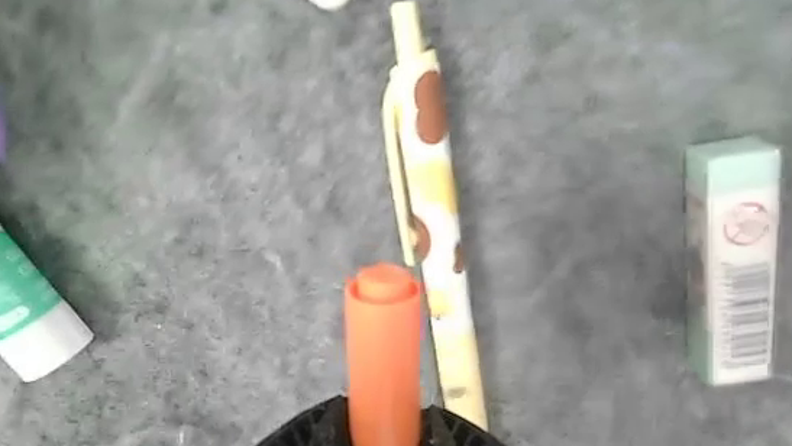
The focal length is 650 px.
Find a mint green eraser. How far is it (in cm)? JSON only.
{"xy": [733, 258], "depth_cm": 15.6}
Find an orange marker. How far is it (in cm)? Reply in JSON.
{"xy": [381, 346], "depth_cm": 11.1}
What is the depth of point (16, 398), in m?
0.187
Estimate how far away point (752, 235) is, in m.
0.153
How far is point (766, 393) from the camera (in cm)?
19.1
